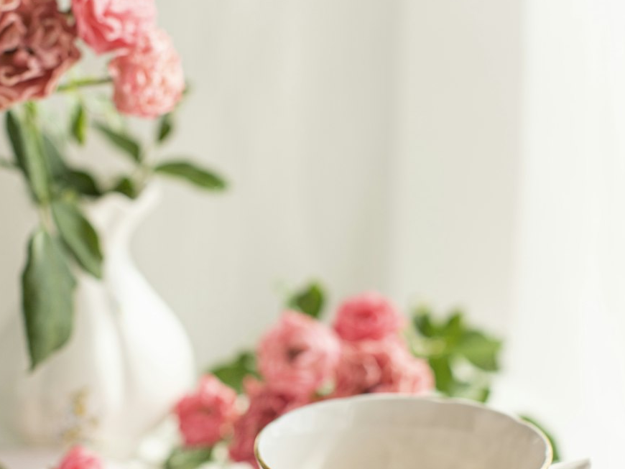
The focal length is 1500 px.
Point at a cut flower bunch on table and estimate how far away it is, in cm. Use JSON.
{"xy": [326, 370], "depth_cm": 61.9}
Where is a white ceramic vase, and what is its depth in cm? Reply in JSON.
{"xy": [98, 355], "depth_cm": 63.1}
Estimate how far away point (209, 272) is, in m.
0.783
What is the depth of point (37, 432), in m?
0.641
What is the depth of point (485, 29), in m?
0.775
